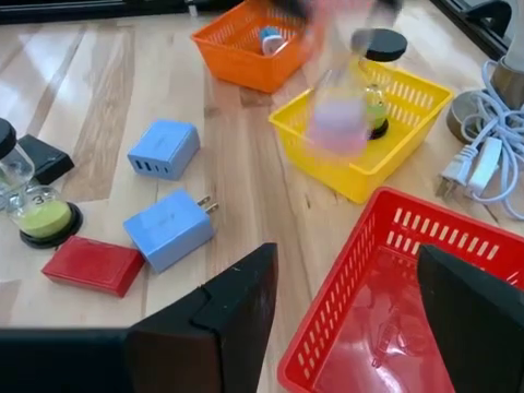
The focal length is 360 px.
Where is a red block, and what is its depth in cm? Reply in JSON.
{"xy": [94, 265], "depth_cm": 26.3}
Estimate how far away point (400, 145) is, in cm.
30.6
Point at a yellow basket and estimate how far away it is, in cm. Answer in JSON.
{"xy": [417, 98], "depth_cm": 36.1}
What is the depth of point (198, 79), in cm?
46.0
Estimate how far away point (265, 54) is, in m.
0.48
